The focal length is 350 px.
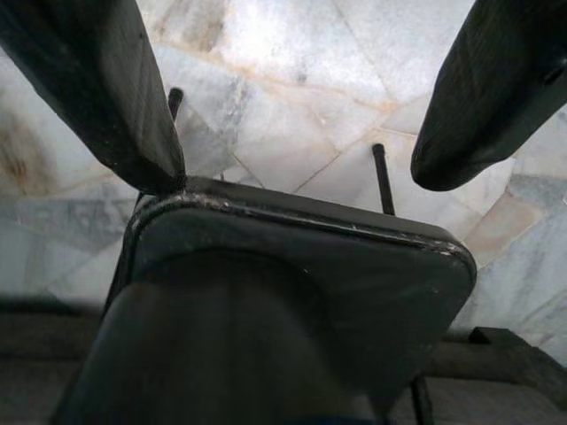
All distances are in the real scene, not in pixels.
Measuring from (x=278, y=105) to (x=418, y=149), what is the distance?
575mm

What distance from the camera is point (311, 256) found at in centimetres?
31.3

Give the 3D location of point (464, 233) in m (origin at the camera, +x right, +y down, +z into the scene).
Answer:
(0.426, 0.043, 0.826)

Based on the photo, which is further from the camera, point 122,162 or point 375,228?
point 375,228

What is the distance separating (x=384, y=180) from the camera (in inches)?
25.58

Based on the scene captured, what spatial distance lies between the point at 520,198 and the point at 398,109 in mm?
388

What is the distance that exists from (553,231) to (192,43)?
3.028 feet

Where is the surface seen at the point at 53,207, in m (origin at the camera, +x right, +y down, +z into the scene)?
(-0.445, -0.014, 0.676)

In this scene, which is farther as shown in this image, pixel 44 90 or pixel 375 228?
pixel 375 228

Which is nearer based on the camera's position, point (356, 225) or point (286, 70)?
point (356, 225)

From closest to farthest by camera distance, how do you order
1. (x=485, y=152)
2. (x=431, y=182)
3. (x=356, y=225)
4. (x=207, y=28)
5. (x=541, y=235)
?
1. (x=485, y=152)
2. (x=431, y=182)
3. (x=356, y=225)
4. (x=207, y=28)
5. (x=541, y=235)

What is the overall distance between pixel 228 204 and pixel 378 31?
504mm

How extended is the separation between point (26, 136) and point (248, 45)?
0.429 meters

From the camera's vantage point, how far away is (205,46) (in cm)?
59.5

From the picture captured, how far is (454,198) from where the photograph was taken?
2.575 ft

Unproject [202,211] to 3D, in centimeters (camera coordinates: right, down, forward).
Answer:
(-6.5, -0.3, 28.3)

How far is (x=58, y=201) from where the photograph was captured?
67.3 centimetres

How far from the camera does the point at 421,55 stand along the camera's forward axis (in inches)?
25.41

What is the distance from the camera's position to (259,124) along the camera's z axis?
26.01 inches

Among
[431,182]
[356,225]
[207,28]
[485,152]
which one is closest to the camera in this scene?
[485,152]

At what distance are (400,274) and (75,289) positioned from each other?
70.7cm

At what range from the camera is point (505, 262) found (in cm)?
87.8

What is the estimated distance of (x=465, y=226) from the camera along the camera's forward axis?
0.819 metres
